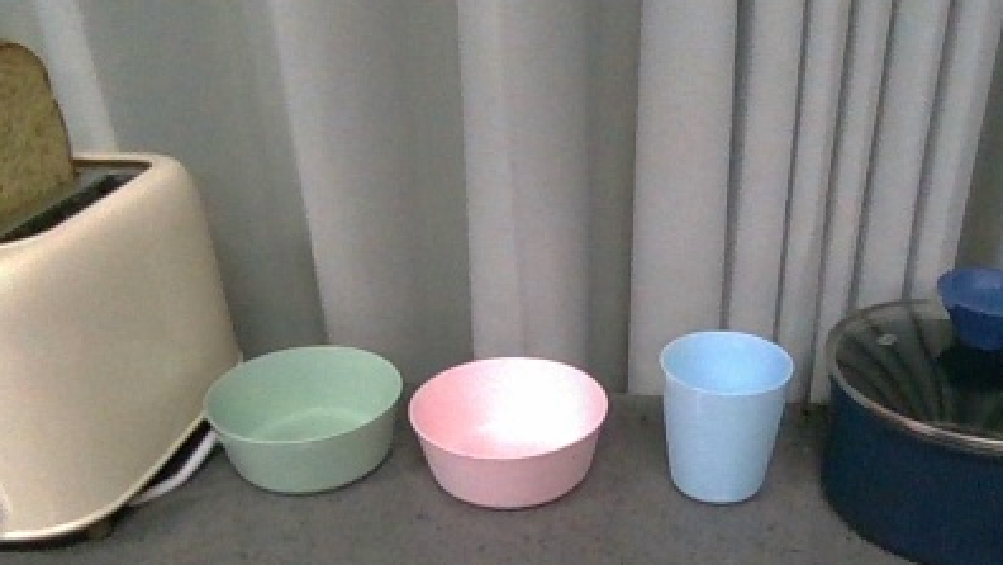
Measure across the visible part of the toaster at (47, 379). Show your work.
Physical size ≈ 15.8 cm
Edges: (0, 238), (97, 529)
Size in the image = sqrt((97 - 0)^2 + (529 - 238)^2) = 307 px
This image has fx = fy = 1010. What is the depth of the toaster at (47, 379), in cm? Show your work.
Distance = focal length * physical size / size in the image = 1010 * 15.8 / 307 = 52.0 cm
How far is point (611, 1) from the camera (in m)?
0.588
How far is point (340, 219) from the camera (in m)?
0.646
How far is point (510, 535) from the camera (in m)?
0.558
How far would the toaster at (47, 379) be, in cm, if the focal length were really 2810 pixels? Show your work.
Distance = focal length * physical size / size in the image = 2810 * 15.8 / 307 = 144.6 cm
